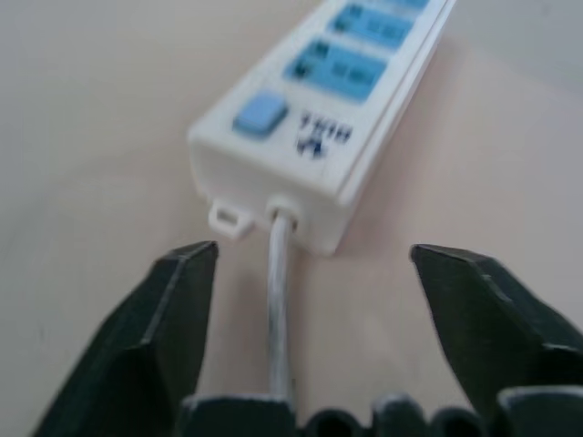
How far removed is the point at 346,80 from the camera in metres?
0.140

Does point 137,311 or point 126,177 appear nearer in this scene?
point 137,311

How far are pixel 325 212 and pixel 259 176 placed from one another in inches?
0.97

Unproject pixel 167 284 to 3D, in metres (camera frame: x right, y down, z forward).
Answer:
(-0.024, 0.013, 0.072)

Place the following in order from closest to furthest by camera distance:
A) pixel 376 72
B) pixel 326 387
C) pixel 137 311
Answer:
pixel 137 311, pixel 326 387, pixel 376 72

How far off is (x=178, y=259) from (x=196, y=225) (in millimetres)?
62

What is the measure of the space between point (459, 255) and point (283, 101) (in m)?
0.078

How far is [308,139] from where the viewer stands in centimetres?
12.1

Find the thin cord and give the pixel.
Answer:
(280, 291)

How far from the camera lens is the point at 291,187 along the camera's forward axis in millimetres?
115

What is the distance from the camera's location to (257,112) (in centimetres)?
12.2

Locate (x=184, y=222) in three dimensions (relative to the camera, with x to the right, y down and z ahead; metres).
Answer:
(-0.040, 0.002, 0.141)

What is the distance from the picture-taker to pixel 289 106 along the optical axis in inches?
5.06

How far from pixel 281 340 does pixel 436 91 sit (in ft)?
0.567

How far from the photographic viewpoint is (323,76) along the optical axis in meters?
0.140

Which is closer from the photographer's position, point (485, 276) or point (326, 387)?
point (485, 276)

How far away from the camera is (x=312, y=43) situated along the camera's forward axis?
152 mm

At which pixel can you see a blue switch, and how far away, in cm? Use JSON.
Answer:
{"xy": [260, 112], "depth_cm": 12.2}

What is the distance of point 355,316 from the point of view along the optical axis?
126 mm
